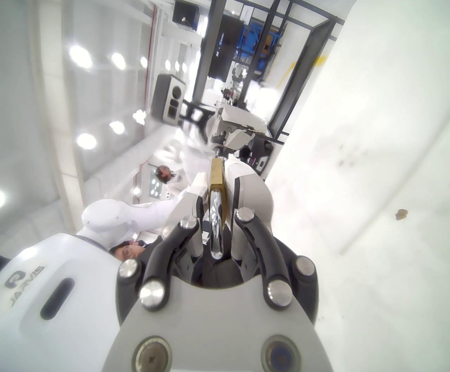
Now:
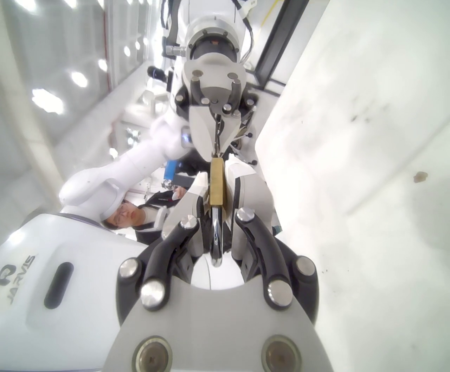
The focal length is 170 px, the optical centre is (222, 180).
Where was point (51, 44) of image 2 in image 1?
[100, 97]
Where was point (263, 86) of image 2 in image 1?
[275, 138]
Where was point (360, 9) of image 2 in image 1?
[344, 74]
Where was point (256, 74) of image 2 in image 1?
[270, 128]
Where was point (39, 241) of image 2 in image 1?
[52, 254]
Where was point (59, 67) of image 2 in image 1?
[103, 115]
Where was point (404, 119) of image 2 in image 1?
[381, 162]
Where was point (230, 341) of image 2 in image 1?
on the gripper
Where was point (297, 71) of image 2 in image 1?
[297, 125]
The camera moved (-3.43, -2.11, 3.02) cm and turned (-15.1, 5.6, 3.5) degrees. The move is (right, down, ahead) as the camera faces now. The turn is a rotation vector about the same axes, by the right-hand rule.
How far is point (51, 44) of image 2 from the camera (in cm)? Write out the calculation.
Same point in image 1: (100, 97)
Lens distortion: too large to triangulate
Depth by eye ~ 253.3 cm
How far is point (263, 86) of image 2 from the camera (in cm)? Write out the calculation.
Same point in image 1: (275, 138)
Lens distortion: small
With the camera's turn undone = (275, 138) rotated by (15.1, -5.6, -3.5) degrees = (258, 85)
Shift in x = 258 - 263 = -5 px, too small to triangulate
Depth by eye ~ 112.1 cm
